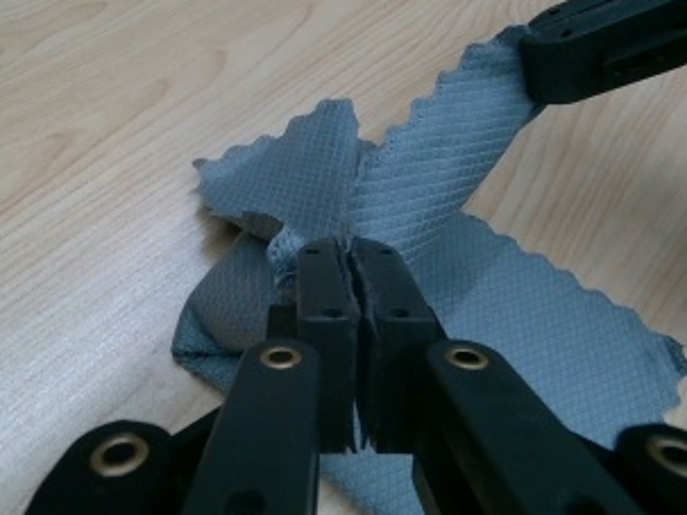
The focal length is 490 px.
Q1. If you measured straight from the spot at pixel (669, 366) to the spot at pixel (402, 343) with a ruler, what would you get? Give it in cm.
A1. approx 16.7 cm

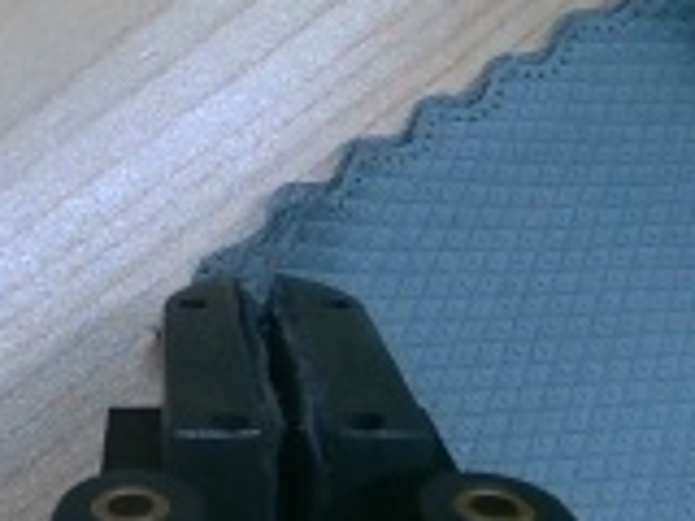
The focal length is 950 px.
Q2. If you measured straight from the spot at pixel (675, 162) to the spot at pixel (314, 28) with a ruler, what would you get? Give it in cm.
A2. approx 5.0 cm

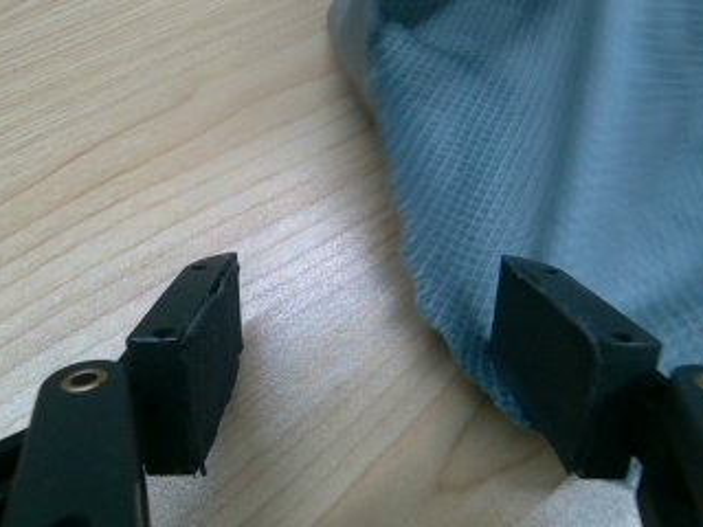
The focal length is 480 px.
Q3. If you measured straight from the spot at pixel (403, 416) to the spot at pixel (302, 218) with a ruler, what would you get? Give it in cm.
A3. approx 5.6 cm

